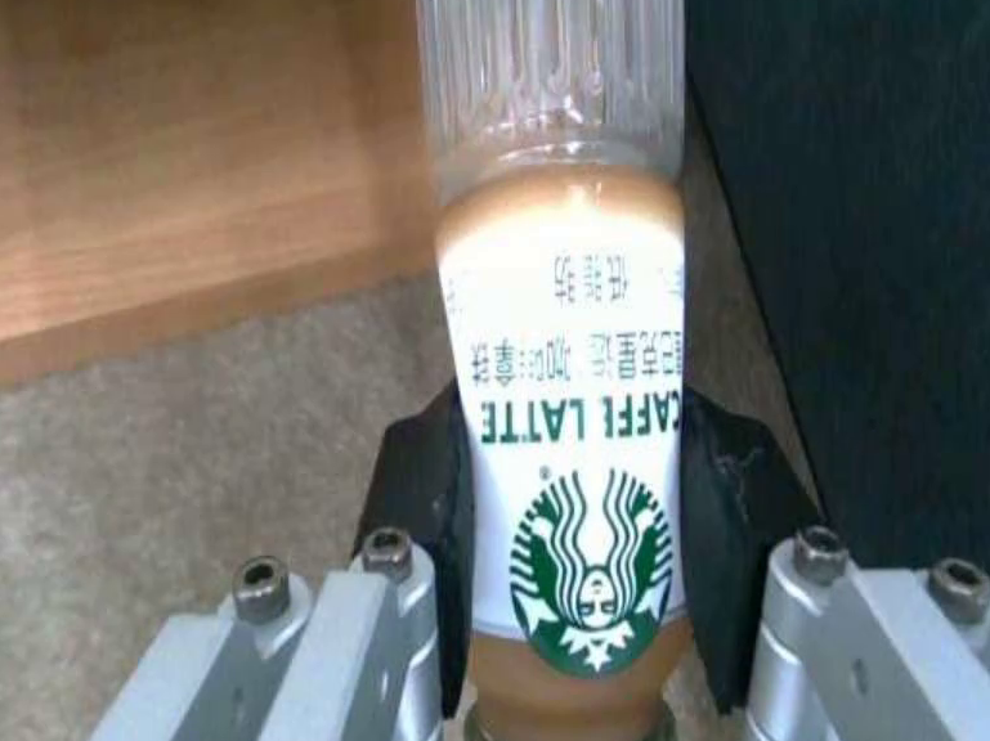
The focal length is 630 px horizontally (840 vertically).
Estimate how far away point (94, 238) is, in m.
0.35
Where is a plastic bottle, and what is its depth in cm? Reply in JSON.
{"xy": [567, 436], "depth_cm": 10.4}
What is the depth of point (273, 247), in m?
0.37
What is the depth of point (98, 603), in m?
0.37
